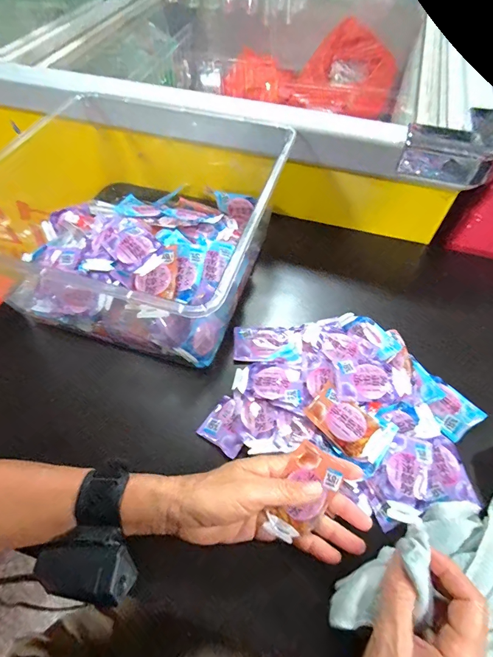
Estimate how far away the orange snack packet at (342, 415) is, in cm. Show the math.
Edges: (314, 398), (367, 443)
Physical size ≈ 6.9 cm
Apparent size = √((367 - 314)² + (443 - 398)²) = 70 px
Focal length ≈ 350 px
Distance = focal length × physical size / apparent size = 350 × 6.9 / 70 = 34.5 cm
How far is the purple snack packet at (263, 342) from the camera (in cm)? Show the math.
Edges: (233, 344), (302, 345)
Physical size ≈ 8.0 cm
Apparent size = √((302 - 233)² + (345 - 344)²) = 69 px
Distance = focal length × physical size / apparent size = 350 × 8.0 / 69 = 40.6 cm
